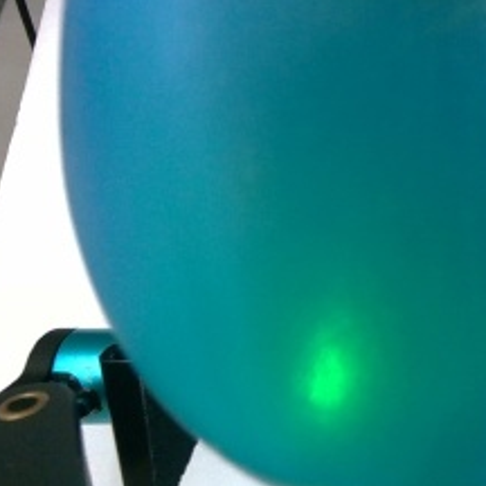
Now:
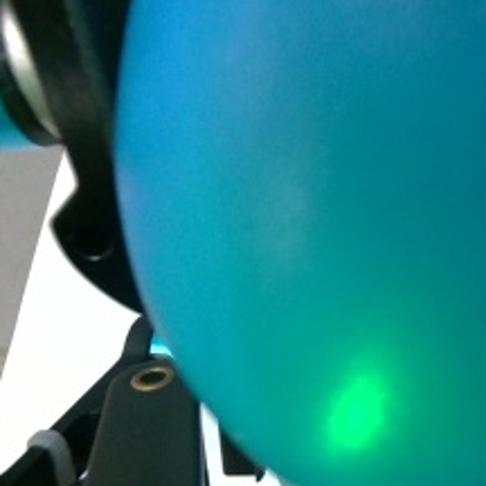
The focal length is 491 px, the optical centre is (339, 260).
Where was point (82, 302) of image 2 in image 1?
[46, 313]
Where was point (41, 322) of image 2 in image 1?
out of view
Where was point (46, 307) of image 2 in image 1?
out of view
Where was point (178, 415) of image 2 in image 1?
on the gripper
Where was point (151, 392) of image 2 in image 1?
on the gripper
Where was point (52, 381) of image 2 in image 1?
hidden
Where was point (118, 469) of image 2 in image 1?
on the gripper
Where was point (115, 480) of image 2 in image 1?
on the gripper
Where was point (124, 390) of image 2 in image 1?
on the gripper
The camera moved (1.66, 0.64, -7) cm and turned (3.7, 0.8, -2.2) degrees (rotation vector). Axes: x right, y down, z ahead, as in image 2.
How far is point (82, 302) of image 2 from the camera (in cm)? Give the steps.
Same point in image 1: (46, 313)
Lens distortion: small
Without the rotation = (46, 313) rotated by (-3.7, -0.8, 2.2) degrees = (32, 334)
Parallax in x = 32 - 82 = -50 px
Pixels from centre = 32 - 339 = -307 px
Depth = (focal length * move right - pixels from centre * move ahead) / parallax = (491 * 1.66 - (-307) * (-7)) / (-50) = (815.06 - 2149) / (-50) = -1333.94 / (-50) = 26.7 cm
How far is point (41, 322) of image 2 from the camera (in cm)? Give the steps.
Same point in image 1: out of view, so can't triangulate
Depth by eye: about 26.0 cm
